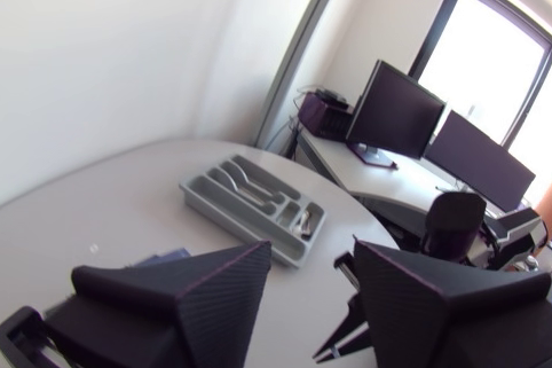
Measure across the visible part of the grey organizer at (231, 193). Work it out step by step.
True size ≈ 34.3 cm
Opposite edges: (204, 174), (312, 242)
Size in the image = √((312 − 204)² + (242 − 174)²) = 128 px
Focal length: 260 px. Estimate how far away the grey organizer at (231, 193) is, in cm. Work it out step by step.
Depth = focal length × true size / size in the image = 260 × 34.3 / 128 = 69.7 cm
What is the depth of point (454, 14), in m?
1.753
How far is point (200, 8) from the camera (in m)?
0.632
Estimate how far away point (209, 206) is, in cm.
57.2
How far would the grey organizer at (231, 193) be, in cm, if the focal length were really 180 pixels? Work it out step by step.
Depth = focal length × true size / size in the image = 180 × 34.3 / 128 = 48.2 cm
